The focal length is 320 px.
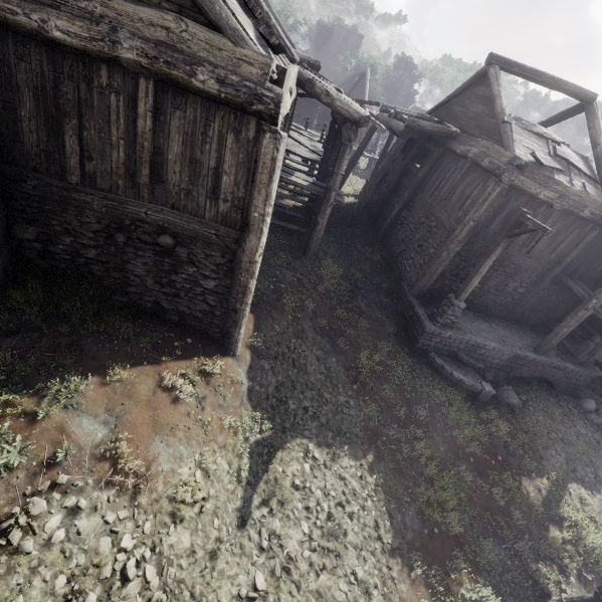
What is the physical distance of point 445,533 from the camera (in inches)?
329

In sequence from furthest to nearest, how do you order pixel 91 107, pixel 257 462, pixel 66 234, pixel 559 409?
pixel 559 409, pixel 257 462, pixel 66 234, pixel 91 107

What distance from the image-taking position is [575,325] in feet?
41.3

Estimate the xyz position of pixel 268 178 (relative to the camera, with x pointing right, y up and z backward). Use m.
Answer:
(-0.57, 2.19, -5.72)

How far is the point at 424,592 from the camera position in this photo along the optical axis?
7.22m

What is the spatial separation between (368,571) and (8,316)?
352 inches

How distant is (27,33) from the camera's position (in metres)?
4.67

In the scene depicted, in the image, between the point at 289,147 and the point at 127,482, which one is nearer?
the point at 127,482

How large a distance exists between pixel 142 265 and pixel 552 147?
14930 millimetres

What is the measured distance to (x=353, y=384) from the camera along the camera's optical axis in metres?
10.5

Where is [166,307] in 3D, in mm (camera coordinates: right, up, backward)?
(-2996, -131, -7135)

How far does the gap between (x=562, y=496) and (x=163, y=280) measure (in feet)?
45.2

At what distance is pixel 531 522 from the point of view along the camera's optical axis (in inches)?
376

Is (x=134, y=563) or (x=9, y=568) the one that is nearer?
(x=9, y=568)

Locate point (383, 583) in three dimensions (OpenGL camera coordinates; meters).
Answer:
(1.78, -6.11, -7.04)

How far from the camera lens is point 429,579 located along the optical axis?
7.43 meters

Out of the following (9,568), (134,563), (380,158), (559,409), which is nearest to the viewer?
(9,568)

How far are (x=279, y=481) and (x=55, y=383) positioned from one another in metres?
5.12

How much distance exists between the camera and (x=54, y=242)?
645 cm

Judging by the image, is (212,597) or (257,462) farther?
(257,462)

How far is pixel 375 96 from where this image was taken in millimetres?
40314

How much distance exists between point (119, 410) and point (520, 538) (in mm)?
10954

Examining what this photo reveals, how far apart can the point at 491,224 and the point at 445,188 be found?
272 cm
